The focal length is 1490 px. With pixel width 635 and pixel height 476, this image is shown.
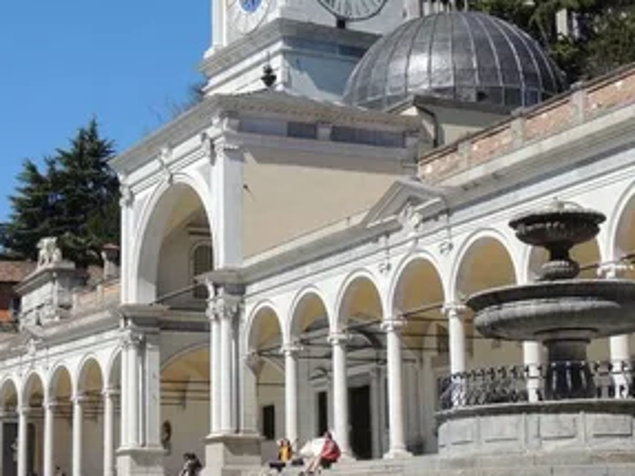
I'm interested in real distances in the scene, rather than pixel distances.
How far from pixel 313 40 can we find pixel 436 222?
18620mm

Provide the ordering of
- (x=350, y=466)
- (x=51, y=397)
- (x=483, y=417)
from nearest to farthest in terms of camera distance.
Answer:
1. (x=483, y=417)
2. (x=350, y=466)
3. (x=51, y=397)

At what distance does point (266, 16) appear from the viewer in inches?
1886

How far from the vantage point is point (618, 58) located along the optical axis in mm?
50467

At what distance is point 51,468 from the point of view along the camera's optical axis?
164 feet

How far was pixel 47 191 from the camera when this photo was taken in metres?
74.6

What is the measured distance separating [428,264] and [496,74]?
11644 mm

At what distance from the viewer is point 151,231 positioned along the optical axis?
41.2 metres

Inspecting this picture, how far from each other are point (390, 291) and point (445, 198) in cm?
287

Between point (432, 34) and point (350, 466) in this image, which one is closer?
point (350, 466)

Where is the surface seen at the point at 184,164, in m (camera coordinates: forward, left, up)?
(38.56, 3.45, 1.90)

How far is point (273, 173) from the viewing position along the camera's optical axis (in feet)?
121

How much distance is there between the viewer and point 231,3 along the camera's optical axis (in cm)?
5079

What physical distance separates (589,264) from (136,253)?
1510 centimetres

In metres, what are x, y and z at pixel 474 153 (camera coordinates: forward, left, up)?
(31.25, -3.27, 1.76)

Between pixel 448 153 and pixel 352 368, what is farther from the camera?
pixel 352 368

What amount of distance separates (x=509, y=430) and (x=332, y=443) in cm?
1562

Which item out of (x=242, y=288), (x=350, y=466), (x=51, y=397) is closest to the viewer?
(x=350, y=466)

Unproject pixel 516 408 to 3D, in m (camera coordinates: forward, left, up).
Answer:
(15.17, -1.99, -1.70)

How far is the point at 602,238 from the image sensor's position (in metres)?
25.0

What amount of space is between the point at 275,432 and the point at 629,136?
812 inches

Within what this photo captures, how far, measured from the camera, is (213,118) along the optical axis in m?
36.5

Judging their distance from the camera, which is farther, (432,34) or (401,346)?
(432,34)
